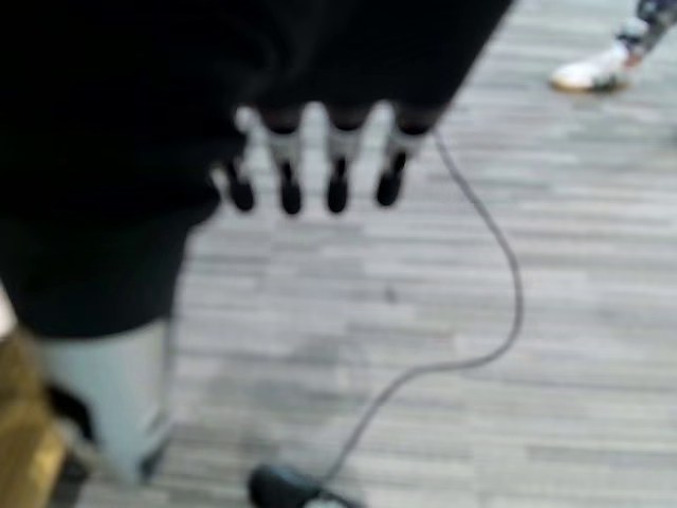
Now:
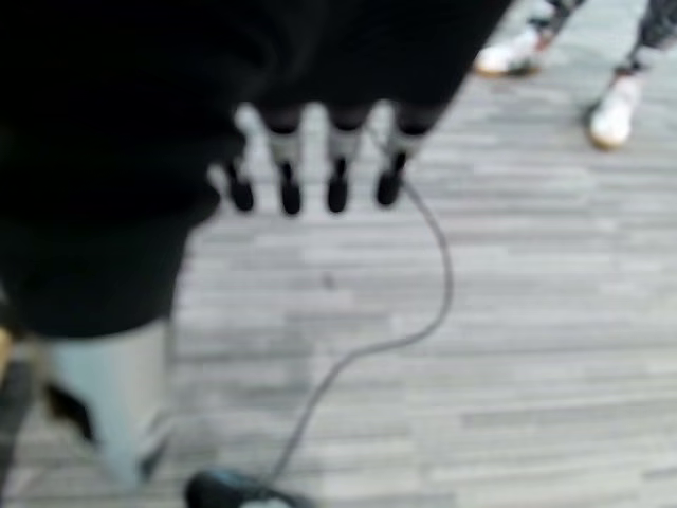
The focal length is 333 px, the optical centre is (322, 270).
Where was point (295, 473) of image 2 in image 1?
[350, 480]
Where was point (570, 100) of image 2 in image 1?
[662, 118]
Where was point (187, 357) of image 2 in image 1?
[255, 355]
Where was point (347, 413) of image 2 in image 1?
[405, 429]
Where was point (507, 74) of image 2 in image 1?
[591, 90]
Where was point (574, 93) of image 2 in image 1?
[667, 112]
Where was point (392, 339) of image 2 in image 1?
[455, 359]
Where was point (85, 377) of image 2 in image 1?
moved
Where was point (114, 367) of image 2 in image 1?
moved
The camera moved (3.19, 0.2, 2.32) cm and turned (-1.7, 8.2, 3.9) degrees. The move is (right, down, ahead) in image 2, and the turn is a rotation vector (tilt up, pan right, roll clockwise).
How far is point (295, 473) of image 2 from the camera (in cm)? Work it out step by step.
Same point in image 1: (350, 480)
Lens distortion: small
With the camera's turn undone = (350, 480) rotated by (1.7, -8.2, -3.9) degrees = (316, 465)
Disparity in x = 316 − 295 = 21 px
Pixels from centre = 316 − 322 = -6 px
Depth = (focal length × move right − pixels from centre × move ahead) ÷ disparity = (333 × 3.19 − (-6) × 2.32) ÷ 21 = (1062.27 − (-13.92)) ÷ 21 = 1076.19 ÷ 21 = 51.2 cm
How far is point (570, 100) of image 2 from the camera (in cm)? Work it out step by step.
Same point in image 1: (662, 118)
Lens distortion: small
With the camera's turn undone = (662, 118) rotated by (1.7, -8.2, -3.9) degrees = (571, 106)
Disparity in y = 106 − 100 = 6 px, too small to triangulate
Depth by eye ≈ 101.1 cm
